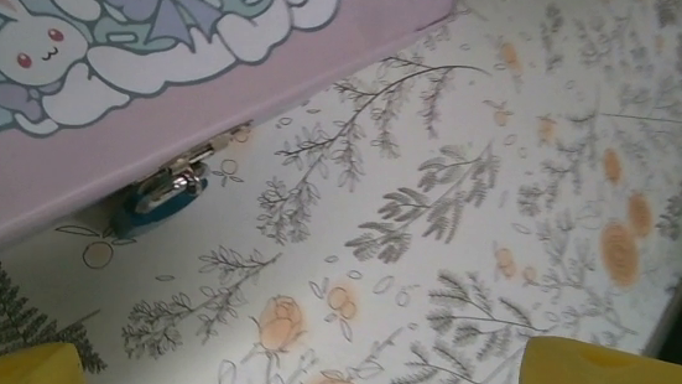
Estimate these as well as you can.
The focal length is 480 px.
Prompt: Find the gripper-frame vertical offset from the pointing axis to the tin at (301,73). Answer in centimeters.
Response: It's 4.9 cm up in the gripper's frame.

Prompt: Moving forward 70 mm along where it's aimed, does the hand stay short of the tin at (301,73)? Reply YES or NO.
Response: NO

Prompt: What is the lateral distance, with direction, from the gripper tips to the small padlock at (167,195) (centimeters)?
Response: 3.2 cm to the left, more or less.

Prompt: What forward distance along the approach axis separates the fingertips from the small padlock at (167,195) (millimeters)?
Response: Roughly 33 mm.

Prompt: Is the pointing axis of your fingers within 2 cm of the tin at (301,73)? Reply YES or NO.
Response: NO

